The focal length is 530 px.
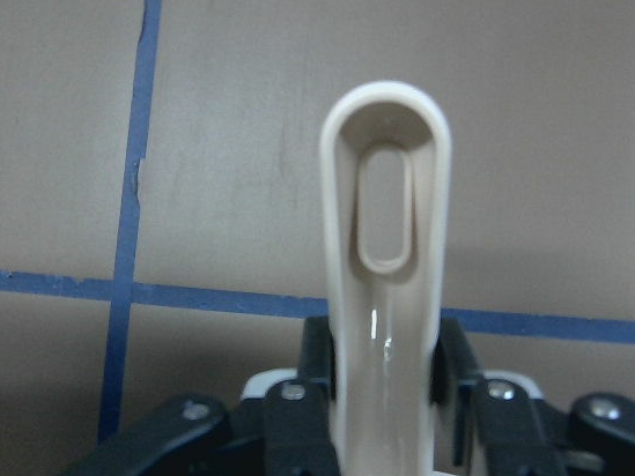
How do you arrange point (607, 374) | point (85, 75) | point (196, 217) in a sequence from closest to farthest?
1. point (607, 374)
2. point (196, 217)
3. point (85, 75)

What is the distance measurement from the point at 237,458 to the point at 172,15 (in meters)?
0.24

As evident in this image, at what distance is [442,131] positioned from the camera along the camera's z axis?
151mm

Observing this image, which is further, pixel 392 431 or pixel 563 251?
pixel 563 251

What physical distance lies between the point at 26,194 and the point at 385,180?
180 millimetres

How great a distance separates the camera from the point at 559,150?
0.24 meters

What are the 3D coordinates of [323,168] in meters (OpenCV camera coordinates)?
(0.002, -0.018, 0.139)

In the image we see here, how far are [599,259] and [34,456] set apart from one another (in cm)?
27.2

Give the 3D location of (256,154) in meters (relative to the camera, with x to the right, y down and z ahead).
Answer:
(-0.029, -0.040, 0.258)

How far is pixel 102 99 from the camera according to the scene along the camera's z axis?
0.903 feet

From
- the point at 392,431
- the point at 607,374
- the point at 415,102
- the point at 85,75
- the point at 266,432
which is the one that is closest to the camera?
the point at 266,432

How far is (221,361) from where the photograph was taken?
24.8 cm

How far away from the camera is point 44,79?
11.11 inches

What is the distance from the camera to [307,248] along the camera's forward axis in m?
0.25

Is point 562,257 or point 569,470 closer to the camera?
point 569,470

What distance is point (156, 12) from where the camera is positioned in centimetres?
27.7

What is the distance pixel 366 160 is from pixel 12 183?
20.4 centimetres

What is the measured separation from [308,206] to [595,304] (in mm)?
134

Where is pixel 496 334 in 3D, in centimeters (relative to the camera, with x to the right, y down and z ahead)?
(7.9, 4.2, 23.3)

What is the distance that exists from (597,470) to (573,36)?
21.0 cm

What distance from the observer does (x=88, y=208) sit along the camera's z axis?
26.8 cm

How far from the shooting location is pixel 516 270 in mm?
234

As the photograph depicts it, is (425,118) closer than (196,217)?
Yes
